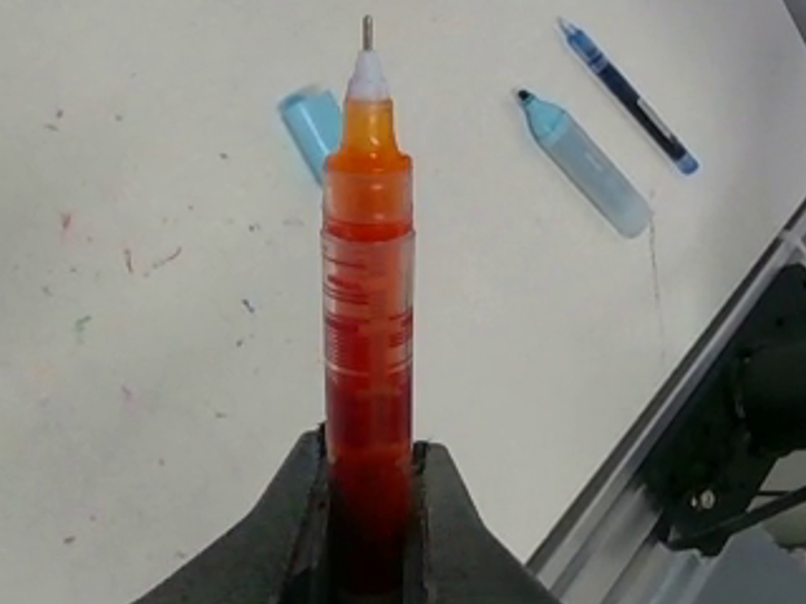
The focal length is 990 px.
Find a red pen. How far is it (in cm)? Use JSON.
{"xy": [371, 290], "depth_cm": 10.2}
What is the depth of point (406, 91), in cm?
47.0
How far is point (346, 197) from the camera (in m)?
0.10
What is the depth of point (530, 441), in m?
0.49
